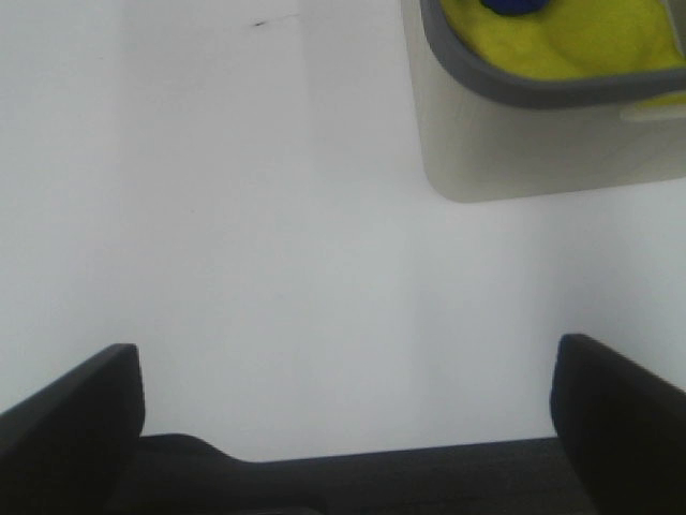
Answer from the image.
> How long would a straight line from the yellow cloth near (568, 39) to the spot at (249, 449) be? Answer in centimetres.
36.7 centimeters
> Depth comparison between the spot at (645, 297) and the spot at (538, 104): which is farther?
the spot at (645, 297)
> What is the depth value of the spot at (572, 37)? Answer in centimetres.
38.1 centimeters
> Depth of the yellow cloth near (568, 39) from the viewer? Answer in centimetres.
38.1 centimeters
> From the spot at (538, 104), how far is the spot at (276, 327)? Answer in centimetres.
26.0 centimeters
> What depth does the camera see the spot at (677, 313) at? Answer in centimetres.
38.1 centimeters
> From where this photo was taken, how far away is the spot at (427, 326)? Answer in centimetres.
39.4 centimeters
